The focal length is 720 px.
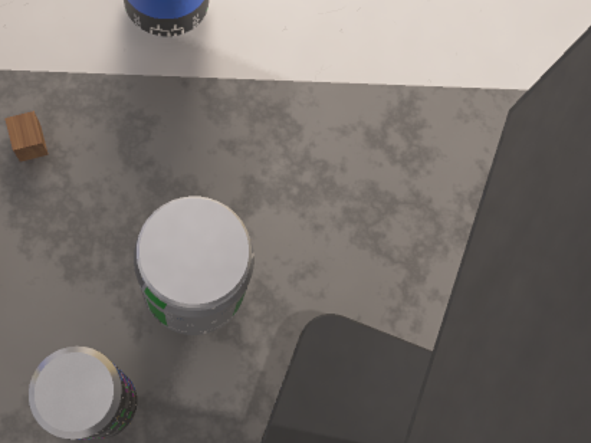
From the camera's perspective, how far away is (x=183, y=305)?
0.447 m

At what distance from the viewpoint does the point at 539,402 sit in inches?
12.01

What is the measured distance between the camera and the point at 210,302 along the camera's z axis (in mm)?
449

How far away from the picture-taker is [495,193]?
19.52 inches

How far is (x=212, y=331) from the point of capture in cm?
54.6

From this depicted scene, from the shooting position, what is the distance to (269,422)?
530mm

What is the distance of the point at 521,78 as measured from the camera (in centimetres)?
65.8

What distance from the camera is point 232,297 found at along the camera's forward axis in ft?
1.537

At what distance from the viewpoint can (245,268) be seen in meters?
0.458
